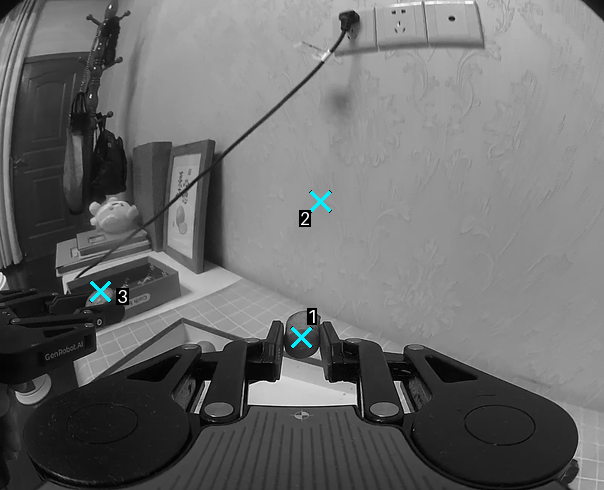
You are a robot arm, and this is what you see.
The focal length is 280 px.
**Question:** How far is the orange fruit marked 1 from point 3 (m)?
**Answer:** 0.201 metres

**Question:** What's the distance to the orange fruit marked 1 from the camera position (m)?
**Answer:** 0.128 metres

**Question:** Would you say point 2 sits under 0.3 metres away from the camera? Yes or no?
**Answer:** no

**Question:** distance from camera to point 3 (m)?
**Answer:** 0.209 metres

